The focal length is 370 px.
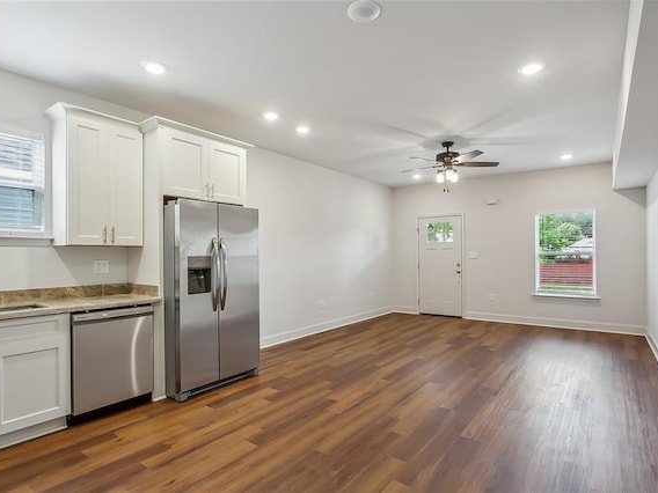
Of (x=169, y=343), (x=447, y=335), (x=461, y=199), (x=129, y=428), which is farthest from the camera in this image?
(x=461, y=199)

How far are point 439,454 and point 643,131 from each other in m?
3.08

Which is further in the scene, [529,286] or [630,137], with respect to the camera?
[529,286]

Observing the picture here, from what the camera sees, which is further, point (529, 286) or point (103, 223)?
point (529, 286)

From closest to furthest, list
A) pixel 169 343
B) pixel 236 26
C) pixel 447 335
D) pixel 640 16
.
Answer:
1. pixel 640 16
2. pixel 236 26
3. pixel 169 343
4. pixel 447 335

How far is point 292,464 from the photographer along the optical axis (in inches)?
93.6

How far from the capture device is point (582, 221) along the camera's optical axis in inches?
244

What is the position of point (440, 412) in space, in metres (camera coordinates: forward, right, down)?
(3.09, 0.94, 1.39)

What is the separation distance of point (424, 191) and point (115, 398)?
648 cm

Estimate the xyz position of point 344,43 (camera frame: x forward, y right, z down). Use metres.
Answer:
(2.64, 0.11, -1.44)

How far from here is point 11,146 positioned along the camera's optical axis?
10.4 ft

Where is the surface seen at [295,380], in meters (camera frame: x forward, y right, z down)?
(3.93, -0.34, 1.40)

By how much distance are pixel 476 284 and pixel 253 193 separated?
182 inches

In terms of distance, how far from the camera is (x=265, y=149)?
5.35m

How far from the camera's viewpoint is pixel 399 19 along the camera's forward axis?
7.71 feet

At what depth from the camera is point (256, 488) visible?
7.00 ft

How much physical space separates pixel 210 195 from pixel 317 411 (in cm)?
237

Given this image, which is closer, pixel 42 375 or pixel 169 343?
pixel 42 375

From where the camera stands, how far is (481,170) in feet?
21.5

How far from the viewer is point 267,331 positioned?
5311 mm

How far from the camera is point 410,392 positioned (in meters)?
3.52

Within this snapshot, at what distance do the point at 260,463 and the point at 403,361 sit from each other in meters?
2.50

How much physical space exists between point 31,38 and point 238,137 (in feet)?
7.60
